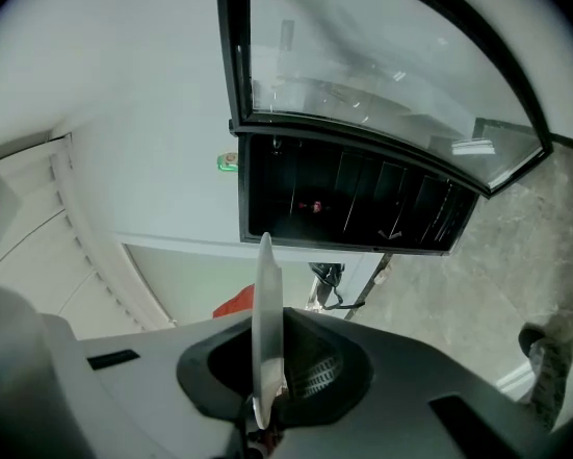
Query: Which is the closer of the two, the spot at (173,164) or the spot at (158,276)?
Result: The nearer one is the spot at (173,164).
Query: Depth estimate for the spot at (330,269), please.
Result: Estimated at 1.130 m.
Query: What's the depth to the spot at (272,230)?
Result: Maybe 0.552 m.
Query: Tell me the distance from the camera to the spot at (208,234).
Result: Estimated at 0.926 m.
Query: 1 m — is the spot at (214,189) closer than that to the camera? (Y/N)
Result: Y
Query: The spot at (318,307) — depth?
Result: The camera is 1.495 m from the spot at (318,307).
